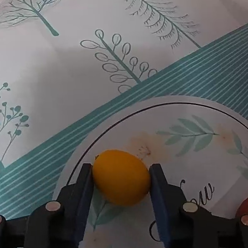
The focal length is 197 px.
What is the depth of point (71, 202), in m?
0.08
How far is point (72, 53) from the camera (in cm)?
16.4
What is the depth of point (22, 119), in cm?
14.0
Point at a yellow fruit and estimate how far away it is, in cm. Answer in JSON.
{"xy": [121, 181], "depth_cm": 10.3}
